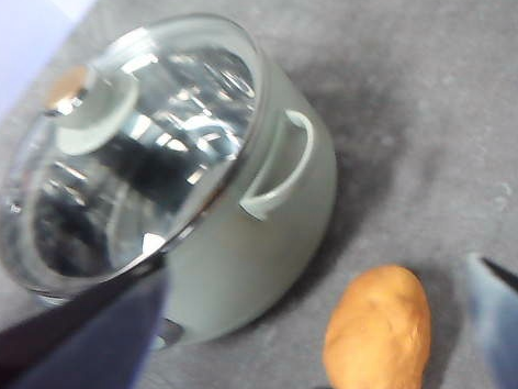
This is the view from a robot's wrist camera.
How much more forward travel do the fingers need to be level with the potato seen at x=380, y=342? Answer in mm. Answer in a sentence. The along-axis distance from the fingertips to the potato seen at x=380, y=342 works out to 119 mm.
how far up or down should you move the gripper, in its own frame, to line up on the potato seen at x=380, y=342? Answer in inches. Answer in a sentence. The up/down offset of the potato seen at x=380, y=342 from the tool axis, in the gripper's own frame, is 5.1 in down.
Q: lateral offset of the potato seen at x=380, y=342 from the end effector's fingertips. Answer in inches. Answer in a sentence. The horizontal offset in the image from the tool tip to the potato seen at x=380, y=342 is 1.5 in to the right.
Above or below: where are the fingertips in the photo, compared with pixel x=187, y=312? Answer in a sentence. In the photo, the fingertips are above pixel x=187, y=312.
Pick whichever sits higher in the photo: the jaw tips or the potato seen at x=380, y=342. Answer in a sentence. In the photo, the jaw tips appear higher than the potato seen at x=380, y=342.
